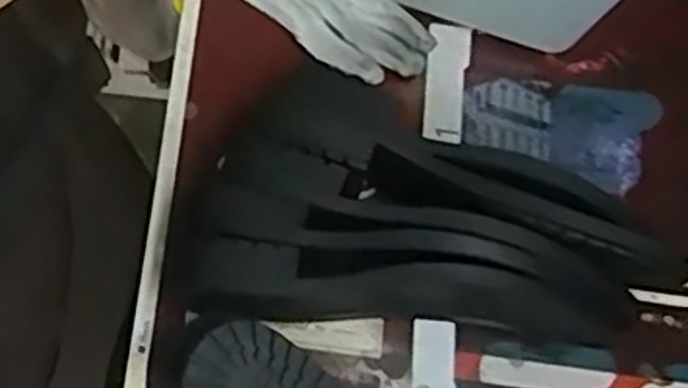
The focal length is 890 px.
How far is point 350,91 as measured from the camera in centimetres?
47.3

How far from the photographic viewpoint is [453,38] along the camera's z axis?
1.798 ft

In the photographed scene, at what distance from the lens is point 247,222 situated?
1.457 feet

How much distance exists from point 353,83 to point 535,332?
158mm

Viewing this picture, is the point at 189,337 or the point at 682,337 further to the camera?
the point at 682,337

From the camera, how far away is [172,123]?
19.93 inches

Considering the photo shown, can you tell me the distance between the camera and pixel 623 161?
54.9 centimetres

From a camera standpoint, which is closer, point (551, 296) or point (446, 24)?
point (551, 296)

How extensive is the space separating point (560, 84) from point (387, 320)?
0.18 meters

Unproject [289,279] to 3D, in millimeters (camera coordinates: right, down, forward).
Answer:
(-27, 41, 430)

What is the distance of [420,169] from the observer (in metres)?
0.45

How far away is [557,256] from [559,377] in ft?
0.32

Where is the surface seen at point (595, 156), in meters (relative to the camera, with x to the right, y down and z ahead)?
(0.141, -0.023, 0.547)

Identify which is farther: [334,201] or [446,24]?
[446,24]

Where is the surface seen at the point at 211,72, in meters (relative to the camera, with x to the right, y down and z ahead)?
(-0.078, -0.072, 0.517)

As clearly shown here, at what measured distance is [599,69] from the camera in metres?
0.56

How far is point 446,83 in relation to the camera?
0.54 meters

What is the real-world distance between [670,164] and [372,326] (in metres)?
0.21

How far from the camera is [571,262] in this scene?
1.459ft

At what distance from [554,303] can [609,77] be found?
17.4 cm

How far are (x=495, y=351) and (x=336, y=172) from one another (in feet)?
0.45
